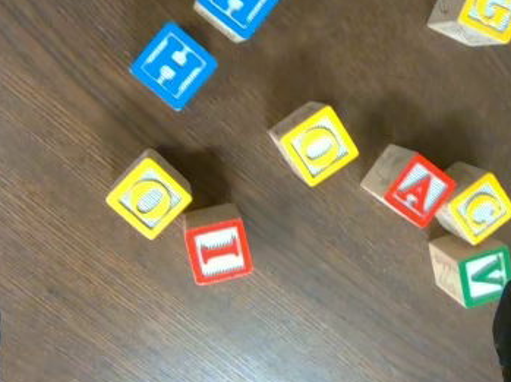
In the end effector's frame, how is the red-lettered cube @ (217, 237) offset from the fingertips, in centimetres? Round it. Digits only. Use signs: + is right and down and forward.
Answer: -1, 7, 12
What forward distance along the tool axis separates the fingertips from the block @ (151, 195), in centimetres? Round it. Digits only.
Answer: 13
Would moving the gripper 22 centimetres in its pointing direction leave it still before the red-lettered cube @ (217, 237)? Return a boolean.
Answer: False
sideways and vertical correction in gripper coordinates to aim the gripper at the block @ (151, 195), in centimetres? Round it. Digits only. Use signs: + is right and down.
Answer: -4, 5
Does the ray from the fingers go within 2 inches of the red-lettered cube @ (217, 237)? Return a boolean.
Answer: False
